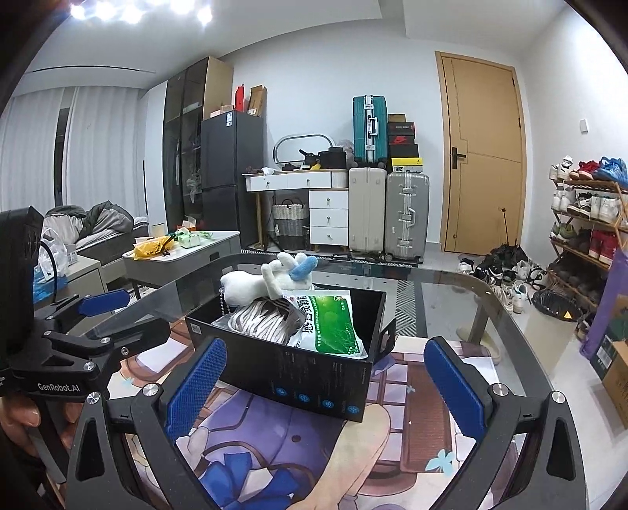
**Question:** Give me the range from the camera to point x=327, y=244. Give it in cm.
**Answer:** About 213.6 centimeters from the camera.

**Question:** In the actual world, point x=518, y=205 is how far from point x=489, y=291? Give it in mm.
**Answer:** I get 2224 millimeters.

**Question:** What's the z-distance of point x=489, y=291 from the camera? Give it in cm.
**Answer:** Maybe 42.5 centimeters.

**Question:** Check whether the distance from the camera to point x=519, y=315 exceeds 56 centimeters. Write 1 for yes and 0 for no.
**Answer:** 1

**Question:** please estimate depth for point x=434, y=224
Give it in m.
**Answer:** 2.188 meters from the camera.

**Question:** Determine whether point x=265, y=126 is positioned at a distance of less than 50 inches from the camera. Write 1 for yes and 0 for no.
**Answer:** 0

